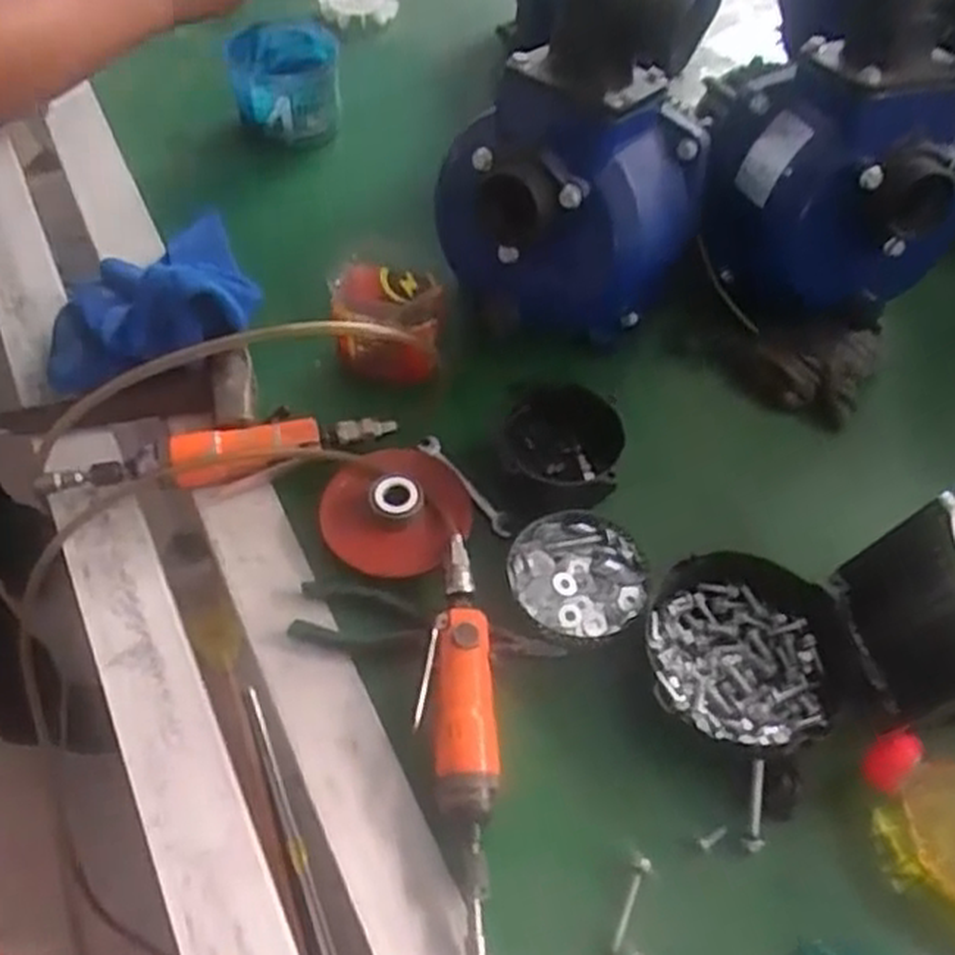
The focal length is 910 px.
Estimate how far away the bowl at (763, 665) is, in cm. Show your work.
Opposite edges: (646, 652), (853, 653)
Physical span: about 14.2 cm
Apparent span = sqrt((853 - 646)^2 + (653 - 652)^2) = 207 px
Distance = focal length * physical span / apparent span = 910 * 14.2 / 207 = 62.4 cm
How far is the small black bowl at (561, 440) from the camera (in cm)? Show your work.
Opposite edges: (561, 384), (561, 509)
Physical span: about 9.8 cm
Apparent span = 509 - 384 = 125 px
Distance = focal length * physical span / apparent span = 910 * 9.8 / 125 = 71.3 cm
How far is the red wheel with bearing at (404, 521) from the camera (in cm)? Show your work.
Opposite edges: (317, 513), (473, 513)
Physical span: about 11.8 cm
Apparent span = 473 - 317 = 156 px
Distance = focal length * physical span / apparent span = 910 * 11.8 / 156 = 68.8 cm
